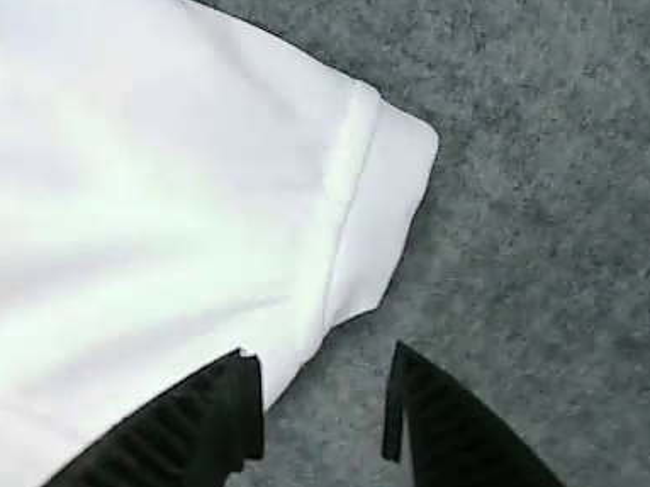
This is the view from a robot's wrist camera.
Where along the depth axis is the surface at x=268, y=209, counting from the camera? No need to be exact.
Its depth is about 21cm.
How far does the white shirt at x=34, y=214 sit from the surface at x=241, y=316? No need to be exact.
6cm
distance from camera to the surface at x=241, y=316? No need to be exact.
Estimated at 21cm.
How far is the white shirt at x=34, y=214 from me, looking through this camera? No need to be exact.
About 20cm.
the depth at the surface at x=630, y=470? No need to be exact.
Roughly 24cm from the viewpoint.
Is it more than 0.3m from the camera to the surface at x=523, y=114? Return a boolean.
false
